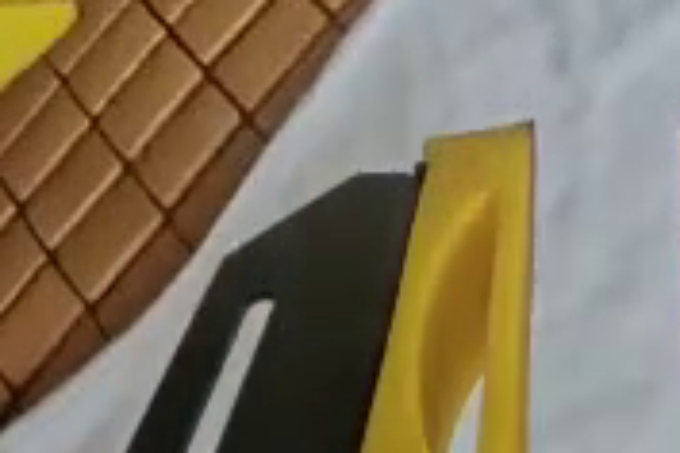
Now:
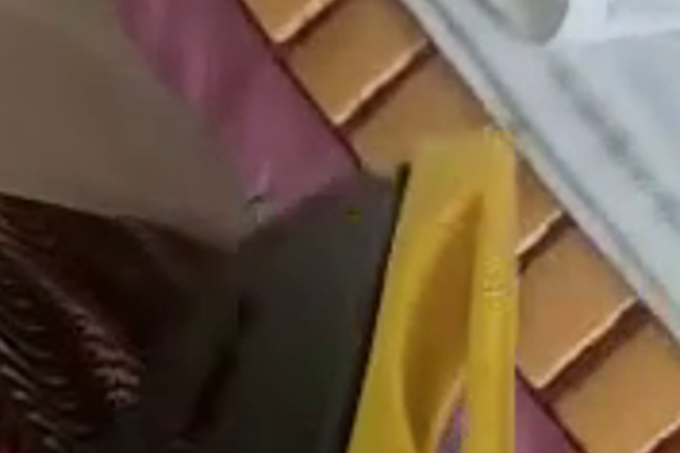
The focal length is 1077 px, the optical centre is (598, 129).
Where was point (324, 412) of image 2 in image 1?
on the gripper
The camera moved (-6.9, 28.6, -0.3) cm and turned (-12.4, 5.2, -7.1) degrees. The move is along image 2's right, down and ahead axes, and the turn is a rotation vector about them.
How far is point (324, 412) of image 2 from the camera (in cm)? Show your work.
In image 1: it moves with the camera, so can't triangulate
Depth by eye ≈ 8.1 cm
